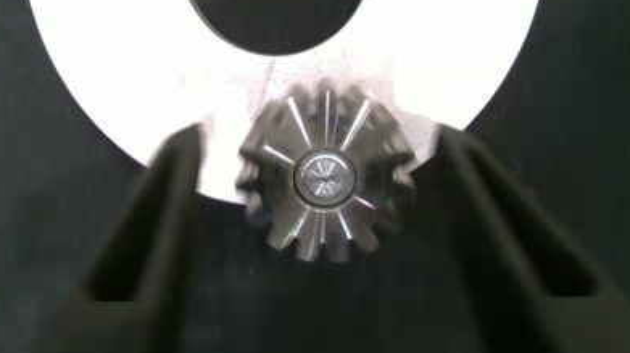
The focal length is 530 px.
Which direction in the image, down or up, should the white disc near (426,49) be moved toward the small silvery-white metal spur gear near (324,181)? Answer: down
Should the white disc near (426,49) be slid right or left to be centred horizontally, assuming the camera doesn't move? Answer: left
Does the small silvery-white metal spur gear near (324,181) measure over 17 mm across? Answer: yes
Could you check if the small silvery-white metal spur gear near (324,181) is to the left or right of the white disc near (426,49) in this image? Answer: left
